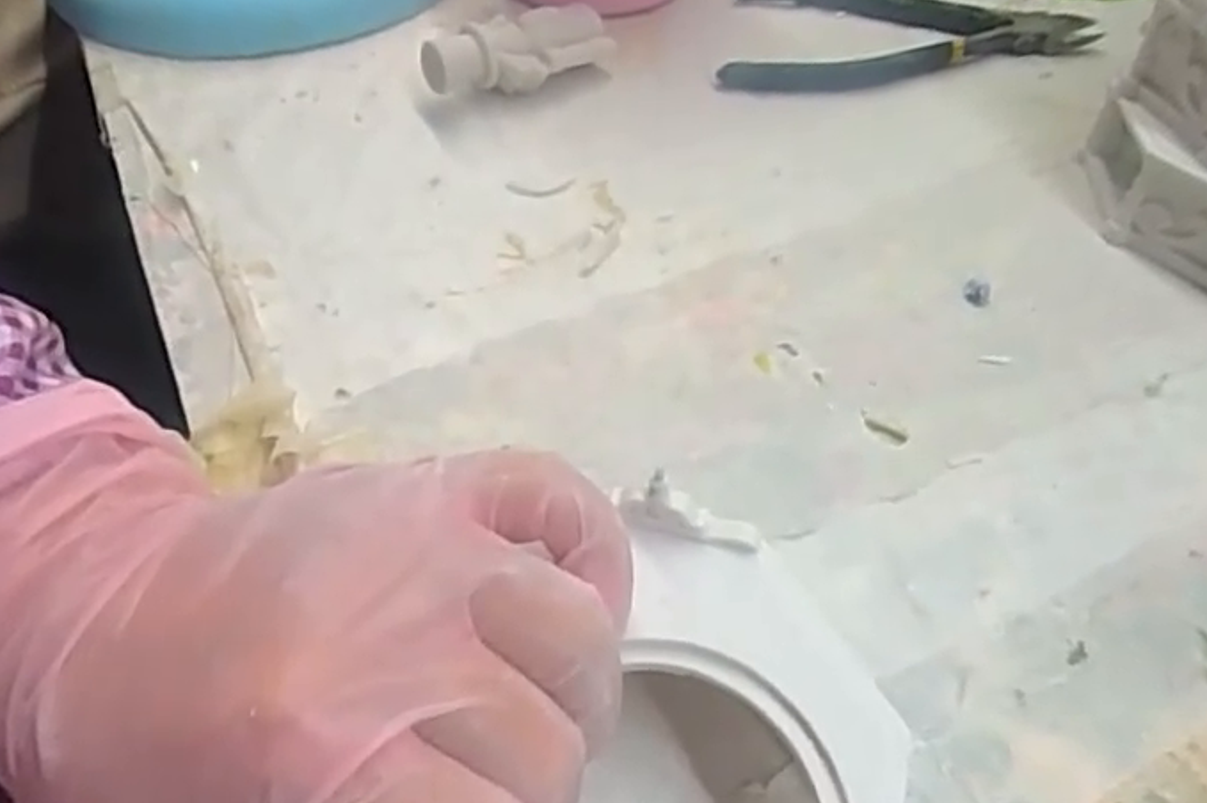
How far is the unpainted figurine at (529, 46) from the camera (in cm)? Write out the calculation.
Edge pixels: (421, 70), (612, 39)
True span ≈ 7.5 cm
Span in the image = √((612 − 421)² + (70 − 39)²) = 193 px
Focal length ≈ 1010 px
Distance = focal length × true span / span in the image = 1010 × 7.5 / 193 = 39.2 cm
